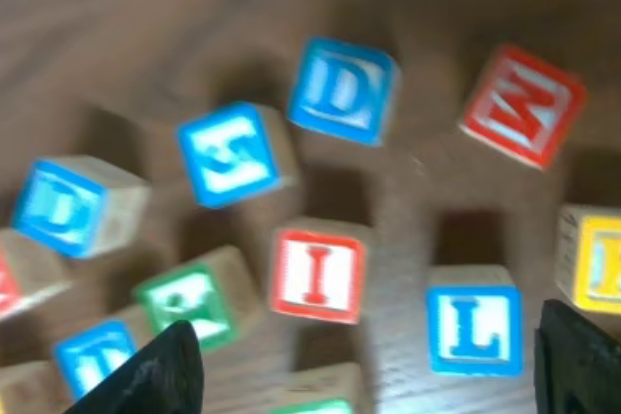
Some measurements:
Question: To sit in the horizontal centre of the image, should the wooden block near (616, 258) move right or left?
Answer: Left.

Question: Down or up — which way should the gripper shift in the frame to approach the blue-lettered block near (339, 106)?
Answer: Up.

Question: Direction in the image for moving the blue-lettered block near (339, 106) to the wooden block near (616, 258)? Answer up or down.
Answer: Down.

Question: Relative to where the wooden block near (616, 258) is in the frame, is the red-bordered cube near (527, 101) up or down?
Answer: Up.

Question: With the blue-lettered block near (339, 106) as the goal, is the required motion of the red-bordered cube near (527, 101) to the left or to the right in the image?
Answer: Left.

